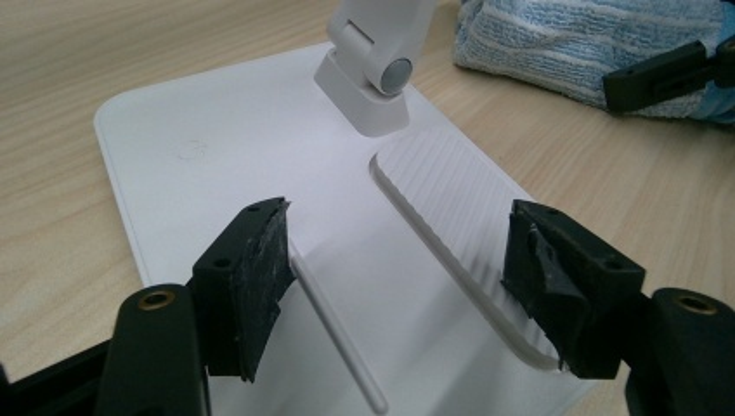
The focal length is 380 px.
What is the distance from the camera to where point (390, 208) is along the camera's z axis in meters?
0.13

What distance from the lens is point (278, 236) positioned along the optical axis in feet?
0.28

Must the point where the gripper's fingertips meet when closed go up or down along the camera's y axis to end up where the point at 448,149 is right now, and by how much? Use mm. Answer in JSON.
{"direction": "up", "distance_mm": 30}

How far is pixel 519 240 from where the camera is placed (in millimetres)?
88

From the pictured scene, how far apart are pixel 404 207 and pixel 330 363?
58mm

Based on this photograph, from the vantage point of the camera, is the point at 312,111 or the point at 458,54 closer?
the point at 312,111

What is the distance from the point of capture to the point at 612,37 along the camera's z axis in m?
0.19

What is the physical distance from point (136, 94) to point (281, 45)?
8.5 cm

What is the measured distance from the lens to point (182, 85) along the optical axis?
15.6 cm

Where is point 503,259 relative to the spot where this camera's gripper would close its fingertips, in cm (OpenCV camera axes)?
(2.7, 0.6, -1.2)

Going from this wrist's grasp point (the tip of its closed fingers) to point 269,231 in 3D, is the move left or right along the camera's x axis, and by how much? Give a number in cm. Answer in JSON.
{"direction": "left", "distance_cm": 3.0}

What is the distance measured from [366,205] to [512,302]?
5.8 cm

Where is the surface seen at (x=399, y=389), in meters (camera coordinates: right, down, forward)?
(0.007, 0.040, 0.082)

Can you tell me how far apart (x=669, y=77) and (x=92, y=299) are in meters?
0.25

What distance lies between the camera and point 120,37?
19.6cm

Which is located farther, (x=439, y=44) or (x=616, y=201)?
(x=439, y=44)

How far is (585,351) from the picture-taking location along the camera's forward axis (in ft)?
0.21

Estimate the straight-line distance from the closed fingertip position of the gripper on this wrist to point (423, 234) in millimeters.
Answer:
9

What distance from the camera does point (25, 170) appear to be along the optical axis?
5.37 inches

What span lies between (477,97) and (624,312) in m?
0.16

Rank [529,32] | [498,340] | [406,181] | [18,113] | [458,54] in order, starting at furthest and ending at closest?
1. [458,54]
2. [529,32]
3. [18,113]
4. [406,181]
5. [498,340]

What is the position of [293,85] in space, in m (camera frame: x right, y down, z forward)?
(-0.032, -0.053, 0.163)

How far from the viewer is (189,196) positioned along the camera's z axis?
116 mm

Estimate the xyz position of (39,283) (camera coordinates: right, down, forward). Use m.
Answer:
(-0.098, 0.022, 0.111)

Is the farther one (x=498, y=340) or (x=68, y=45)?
(x=68, y=45)

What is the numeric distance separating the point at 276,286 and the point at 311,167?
6.3cm

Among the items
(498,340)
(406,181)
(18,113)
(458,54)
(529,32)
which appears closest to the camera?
(498,340)
